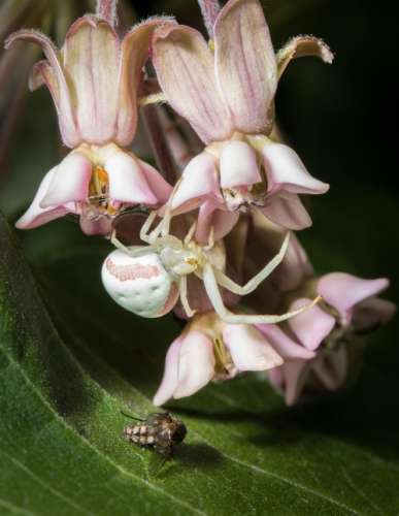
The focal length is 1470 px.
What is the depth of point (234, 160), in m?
0.106
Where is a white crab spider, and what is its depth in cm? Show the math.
Location: (170, 273)
Edge pixels: (104, 263), (317, 298)
Span in the image = sqrt((317 - 104)^2 + (298 - 263)^2) = 216 px
Real span ≈ 1.6 cm
Depth = focal length * real span / span in the image = 1470 * 1.6 / 216 = 10.9 cm
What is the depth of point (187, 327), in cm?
11.4
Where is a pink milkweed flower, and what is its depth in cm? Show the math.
Location: (94, 124)
Edge pixels: (92, 233), (100, 2)
Span in the image = sqrt((100 - 92)^2 + (233 - 2)^2) = 231 px
Real span ≈ 1.7 cm
Depth = focal length * real span / span in the image = 1470 * 1.7 / 231 = 10.8 cm
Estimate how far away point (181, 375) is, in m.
0.110
